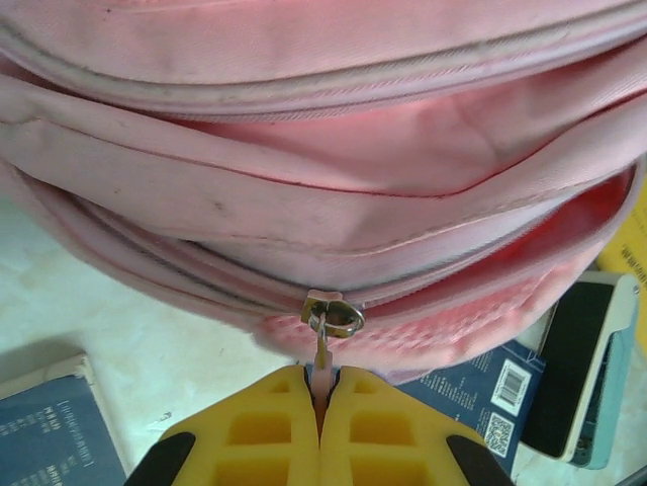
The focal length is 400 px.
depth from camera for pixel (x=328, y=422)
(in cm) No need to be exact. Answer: 7
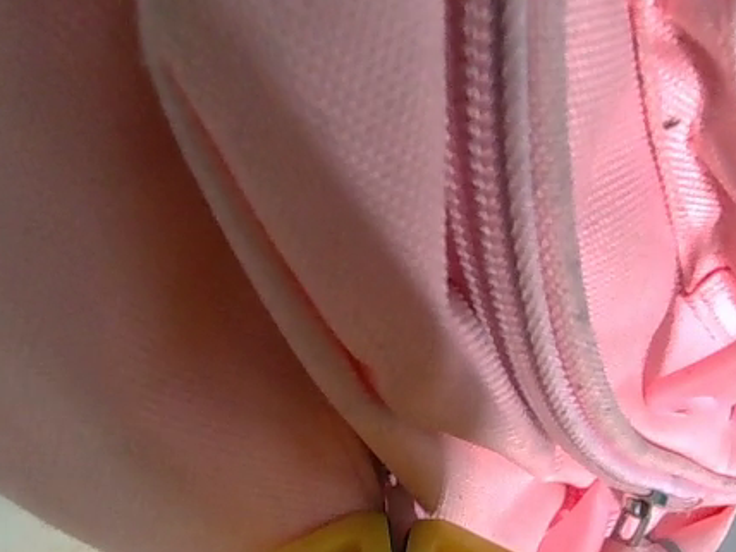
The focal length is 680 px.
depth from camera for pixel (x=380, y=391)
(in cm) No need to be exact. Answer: 8
